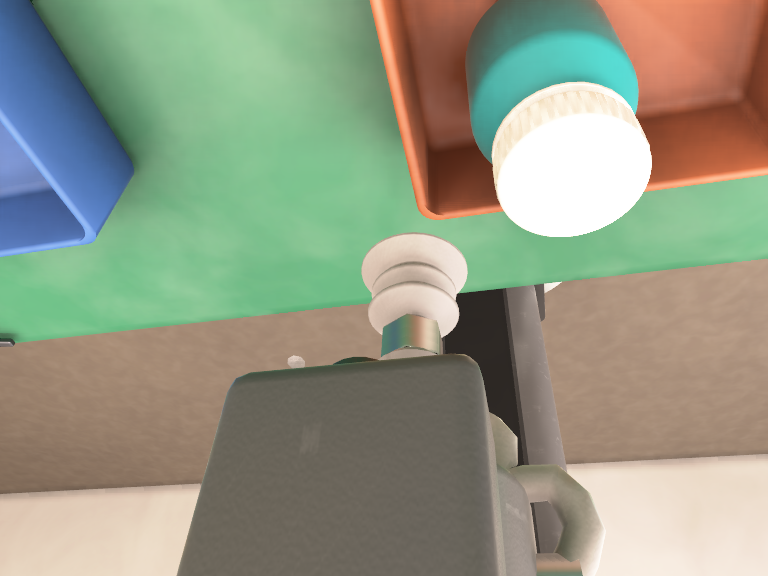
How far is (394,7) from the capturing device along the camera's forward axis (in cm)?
14.1

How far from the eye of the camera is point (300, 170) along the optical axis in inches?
7.98

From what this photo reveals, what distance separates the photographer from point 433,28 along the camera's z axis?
6.32 inches

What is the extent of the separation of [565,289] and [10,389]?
1.71 metres

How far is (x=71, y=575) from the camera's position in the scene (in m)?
2.11

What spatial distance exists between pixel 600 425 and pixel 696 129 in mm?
1791

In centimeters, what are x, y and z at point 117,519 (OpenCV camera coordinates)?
(-103.6, 90.0, 222.9)

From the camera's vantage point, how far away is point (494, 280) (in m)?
0.24

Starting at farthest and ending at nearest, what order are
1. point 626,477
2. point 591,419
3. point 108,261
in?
point 626,477
point 591,419
point 108,261

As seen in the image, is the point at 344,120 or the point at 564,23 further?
the point at 344,120

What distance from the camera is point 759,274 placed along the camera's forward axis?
128.8 centimetres

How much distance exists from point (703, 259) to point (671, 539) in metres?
1.88

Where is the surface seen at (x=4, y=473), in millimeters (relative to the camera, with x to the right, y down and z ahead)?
(-1512, 739, 2284)

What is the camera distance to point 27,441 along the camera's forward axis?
2071 mm

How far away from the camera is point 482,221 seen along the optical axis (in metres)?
0.21

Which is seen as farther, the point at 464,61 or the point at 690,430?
the point at 690,430

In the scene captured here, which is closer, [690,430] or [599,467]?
[690,430]

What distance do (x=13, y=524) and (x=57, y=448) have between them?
0.53m

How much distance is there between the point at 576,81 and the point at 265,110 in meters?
0.10

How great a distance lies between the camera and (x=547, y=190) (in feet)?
0.40

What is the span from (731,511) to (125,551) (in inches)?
82.11

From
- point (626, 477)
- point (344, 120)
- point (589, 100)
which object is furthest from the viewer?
point (626, 477)

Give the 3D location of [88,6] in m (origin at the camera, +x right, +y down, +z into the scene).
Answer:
(-0.085, -0.081, 0.165)
